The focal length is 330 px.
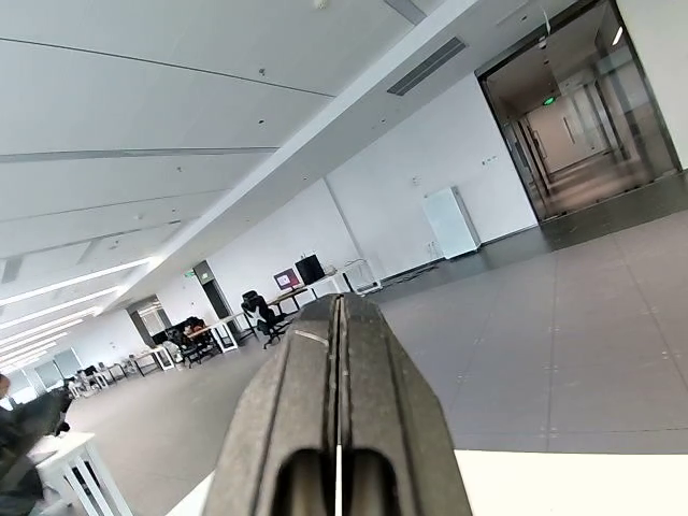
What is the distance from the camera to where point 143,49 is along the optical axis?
1.810 meters

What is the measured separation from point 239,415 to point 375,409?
0.025m

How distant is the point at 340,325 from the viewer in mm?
75

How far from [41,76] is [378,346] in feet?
8.161

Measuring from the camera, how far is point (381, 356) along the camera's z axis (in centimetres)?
6.5

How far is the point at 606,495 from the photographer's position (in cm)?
32.8

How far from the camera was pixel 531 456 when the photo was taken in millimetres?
413

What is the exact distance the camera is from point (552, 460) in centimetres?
39.6

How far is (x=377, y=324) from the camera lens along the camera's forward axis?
0.075m

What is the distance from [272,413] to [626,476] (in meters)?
0.453

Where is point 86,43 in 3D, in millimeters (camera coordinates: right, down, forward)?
(-1293, -1183, 1620)

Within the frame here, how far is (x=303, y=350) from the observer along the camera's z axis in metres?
0.067

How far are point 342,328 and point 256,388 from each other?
22 millimetres

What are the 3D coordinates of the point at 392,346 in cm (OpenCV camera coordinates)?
(1.1, 1.5, 6.9)

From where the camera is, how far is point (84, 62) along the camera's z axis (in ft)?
5.623

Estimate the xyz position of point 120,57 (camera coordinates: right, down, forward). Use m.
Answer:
(-1.228, -1.220, 1.794)
